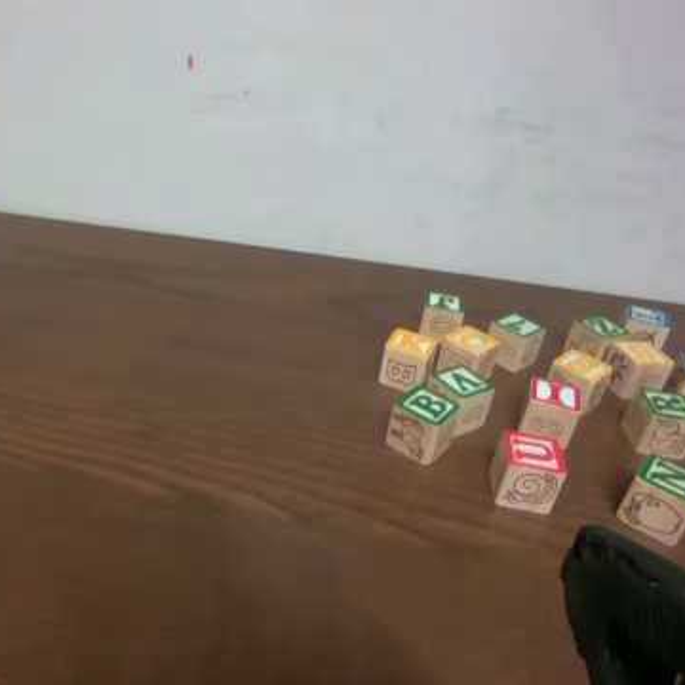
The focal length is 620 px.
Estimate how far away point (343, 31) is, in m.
0.523
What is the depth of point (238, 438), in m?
0.375
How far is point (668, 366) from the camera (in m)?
0.421
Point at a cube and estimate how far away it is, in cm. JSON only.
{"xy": [528, 472], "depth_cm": 32.3}
